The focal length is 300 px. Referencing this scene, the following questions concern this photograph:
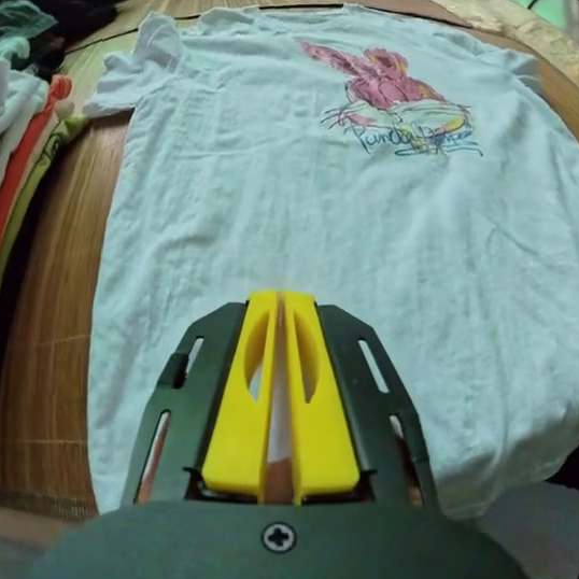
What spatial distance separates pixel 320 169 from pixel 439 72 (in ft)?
1.000

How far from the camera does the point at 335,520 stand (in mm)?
47

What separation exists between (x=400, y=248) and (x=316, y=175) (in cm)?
8.8

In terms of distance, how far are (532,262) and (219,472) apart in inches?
10.27

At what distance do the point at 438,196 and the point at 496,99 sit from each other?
26.2 centimetres

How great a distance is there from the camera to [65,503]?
0.402 feet

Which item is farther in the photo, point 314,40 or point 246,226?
point 314,40

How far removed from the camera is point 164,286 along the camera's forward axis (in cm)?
18.2

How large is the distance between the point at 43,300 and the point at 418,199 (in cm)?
30.3

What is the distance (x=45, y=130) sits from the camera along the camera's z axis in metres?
0.218

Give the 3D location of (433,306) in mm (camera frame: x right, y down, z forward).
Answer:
(92, 10, 181)

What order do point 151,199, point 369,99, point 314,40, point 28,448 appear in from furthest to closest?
point 314,40, point 369,99, point 151,199, point 28,448

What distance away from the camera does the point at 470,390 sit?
0.157 meters

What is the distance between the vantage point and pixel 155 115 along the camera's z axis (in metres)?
0.259

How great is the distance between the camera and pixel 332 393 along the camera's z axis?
0.081m

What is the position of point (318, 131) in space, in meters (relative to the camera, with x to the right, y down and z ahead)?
(0.027, -0.146, 0.261)

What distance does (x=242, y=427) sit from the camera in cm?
7.0

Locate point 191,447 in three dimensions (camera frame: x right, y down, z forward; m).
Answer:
(-0.023, 0.037, 0.064)

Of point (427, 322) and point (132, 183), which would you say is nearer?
point (427, 322)

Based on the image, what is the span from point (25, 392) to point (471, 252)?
1.104ft

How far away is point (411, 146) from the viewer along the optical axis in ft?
0.836

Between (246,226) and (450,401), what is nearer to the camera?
(450,401)

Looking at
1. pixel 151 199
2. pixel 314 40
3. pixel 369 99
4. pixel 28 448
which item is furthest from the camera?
pixel 314 40
